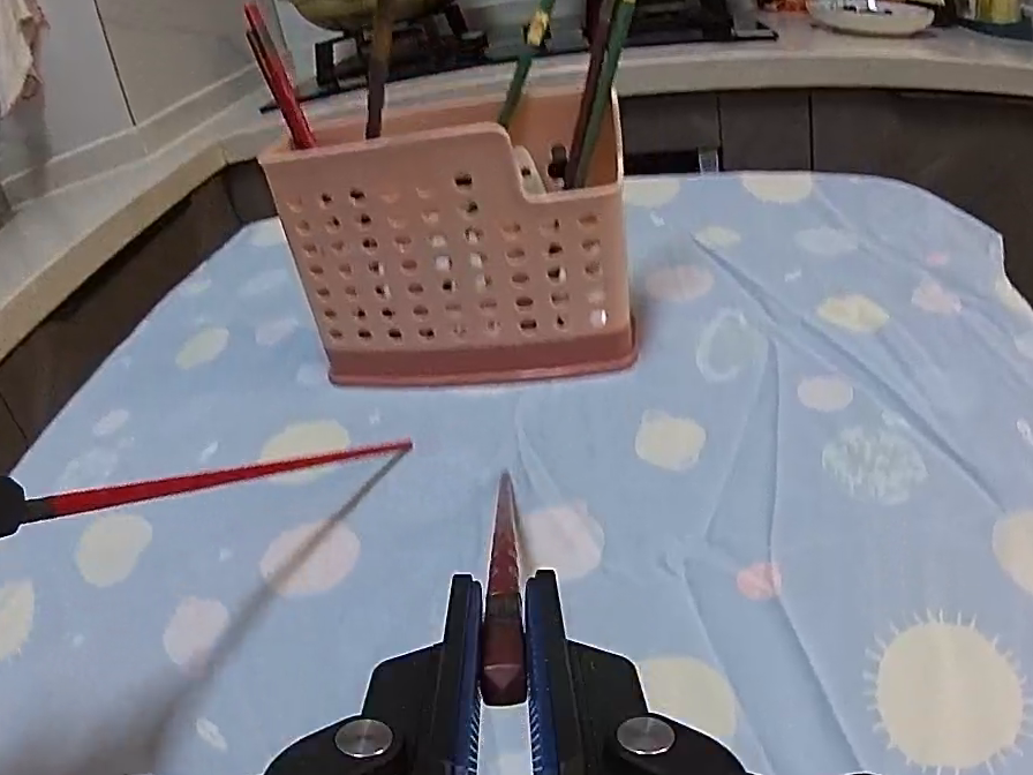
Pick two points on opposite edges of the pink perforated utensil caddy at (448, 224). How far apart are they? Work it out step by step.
True size ≈ 15.9 cm
Edges: (435, 105), (467, 383)
Apparent size = √((467 - 435)² + (383 - 105)²) = 280 px
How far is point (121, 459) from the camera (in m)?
0.402
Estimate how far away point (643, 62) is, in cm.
77.2
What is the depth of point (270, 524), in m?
0.337
